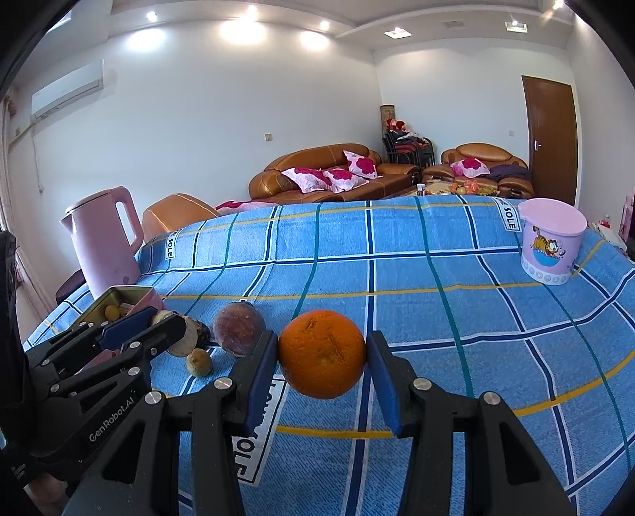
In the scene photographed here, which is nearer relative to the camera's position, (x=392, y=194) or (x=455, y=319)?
(x=455, y=319)

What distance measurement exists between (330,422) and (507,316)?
0.191 meters

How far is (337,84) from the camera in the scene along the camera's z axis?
9.105ft

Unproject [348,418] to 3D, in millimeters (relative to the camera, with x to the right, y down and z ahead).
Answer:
(19, 99, 145)

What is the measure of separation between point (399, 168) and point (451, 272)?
317.3cm

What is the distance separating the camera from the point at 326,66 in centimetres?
255.2

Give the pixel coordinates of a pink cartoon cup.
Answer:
[552,246]

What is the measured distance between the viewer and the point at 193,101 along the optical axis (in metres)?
1.696

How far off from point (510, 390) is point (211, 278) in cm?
40.3

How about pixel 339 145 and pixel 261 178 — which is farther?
pixel 339 145

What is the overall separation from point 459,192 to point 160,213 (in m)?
1.942

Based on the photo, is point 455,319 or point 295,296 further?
point 295,296

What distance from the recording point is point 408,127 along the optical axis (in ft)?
11.236

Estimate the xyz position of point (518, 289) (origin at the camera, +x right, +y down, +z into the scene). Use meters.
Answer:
(0.232, 0.018, 0.215)

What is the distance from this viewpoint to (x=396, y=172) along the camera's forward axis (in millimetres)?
2899

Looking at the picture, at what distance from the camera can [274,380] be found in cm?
18.2

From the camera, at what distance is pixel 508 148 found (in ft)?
8.051

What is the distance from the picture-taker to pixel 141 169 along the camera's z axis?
159.6 centimetres
